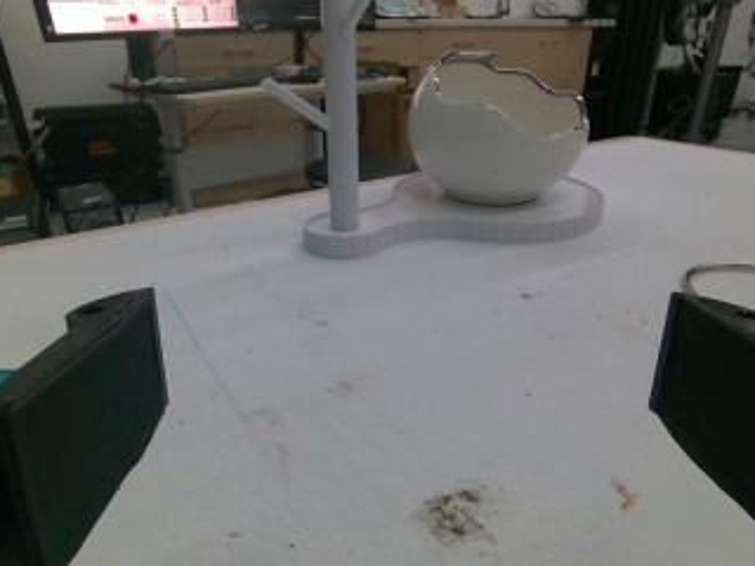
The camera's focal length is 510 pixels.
Let's figure out how wide the bowl is.
Answer:
4.9 in.
Quick one: depth of the bowl?
Answer:
13.6 in.
